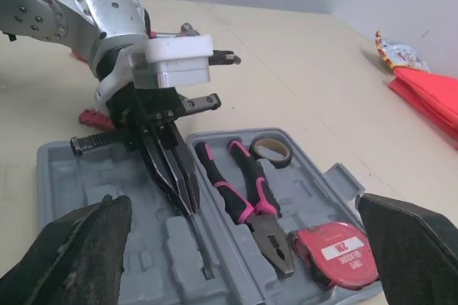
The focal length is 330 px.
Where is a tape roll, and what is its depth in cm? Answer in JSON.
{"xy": [268, 148], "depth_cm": 34.9}
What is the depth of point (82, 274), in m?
0.06
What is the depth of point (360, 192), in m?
0.30
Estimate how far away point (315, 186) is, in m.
0.31
